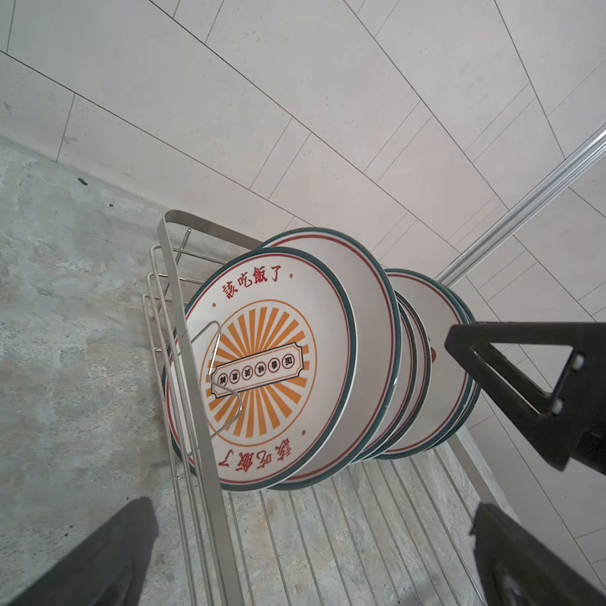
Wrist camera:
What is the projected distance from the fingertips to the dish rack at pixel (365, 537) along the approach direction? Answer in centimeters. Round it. 17 cm
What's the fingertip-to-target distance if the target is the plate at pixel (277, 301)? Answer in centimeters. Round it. 21 cm
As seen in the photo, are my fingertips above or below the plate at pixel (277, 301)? below
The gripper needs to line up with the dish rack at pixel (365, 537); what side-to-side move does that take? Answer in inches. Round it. 2 in to the right
